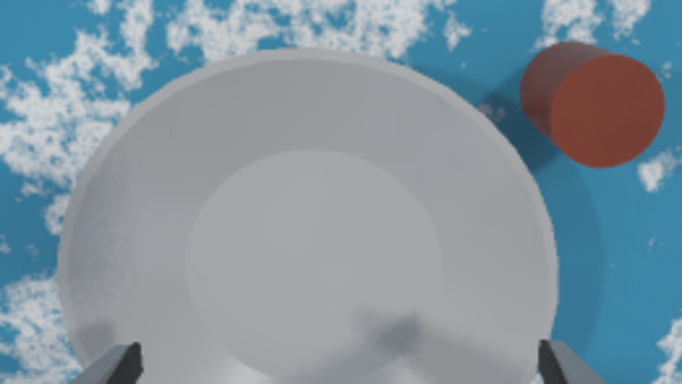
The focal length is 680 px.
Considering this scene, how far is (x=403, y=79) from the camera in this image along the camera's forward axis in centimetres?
18.2

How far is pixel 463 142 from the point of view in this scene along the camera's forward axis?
190mm

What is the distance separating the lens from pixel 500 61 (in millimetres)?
201

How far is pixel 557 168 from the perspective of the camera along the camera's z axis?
210mm

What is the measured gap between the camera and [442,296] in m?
0.220

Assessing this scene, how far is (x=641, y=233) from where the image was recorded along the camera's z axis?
0.710ft

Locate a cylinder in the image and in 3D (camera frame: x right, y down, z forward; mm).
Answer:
(591, 103), at (64, -23, 169)

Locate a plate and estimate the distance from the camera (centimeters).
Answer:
(309, 272), 21.9 centimeters
